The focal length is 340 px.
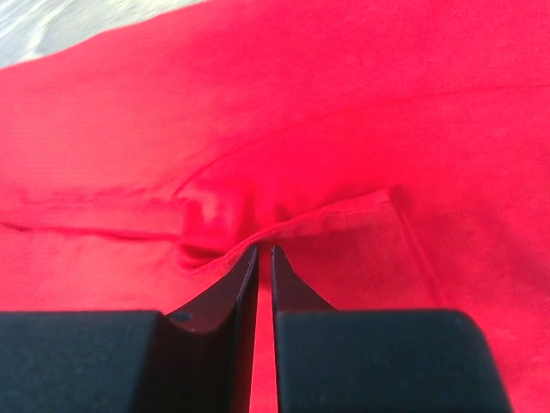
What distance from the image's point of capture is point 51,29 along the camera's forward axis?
0.216m

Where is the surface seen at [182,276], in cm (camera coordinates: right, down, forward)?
(-5.9, 4.2, 20.9)

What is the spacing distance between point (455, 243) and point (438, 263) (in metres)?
0.011

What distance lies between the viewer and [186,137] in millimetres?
184

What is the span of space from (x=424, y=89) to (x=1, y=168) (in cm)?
31.8

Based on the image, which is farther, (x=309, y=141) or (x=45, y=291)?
(x=45, y=291)

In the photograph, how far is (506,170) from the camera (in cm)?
12.7

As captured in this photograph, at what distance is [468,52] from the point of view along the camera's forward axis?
0.124 meters

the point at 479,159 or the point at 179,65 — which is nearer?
the point at 479,159

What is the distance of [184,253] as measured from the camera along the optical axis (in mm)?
187

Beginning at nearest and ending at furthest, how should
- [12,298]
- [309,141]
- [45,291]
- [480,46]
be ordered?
1. [480,46]
2. [309,141]
3. [45,291]
4. [12,298]

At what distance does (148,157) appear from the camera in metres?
0.201

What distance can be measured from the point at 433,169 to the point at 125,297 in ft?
0.709

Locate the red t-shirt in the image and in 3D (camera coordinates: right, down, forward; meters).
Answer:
(343,103), at (0.028, -0.045, 0.145)

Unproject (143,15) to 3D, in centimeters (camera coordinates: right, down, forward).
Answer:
(-7.4, -10.7, 18.5)

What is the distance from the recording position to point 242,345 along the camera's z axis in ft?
0.289

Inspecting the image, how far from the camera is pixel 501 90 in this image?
4.85 inches

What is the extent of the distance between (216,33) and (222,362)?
0.152m
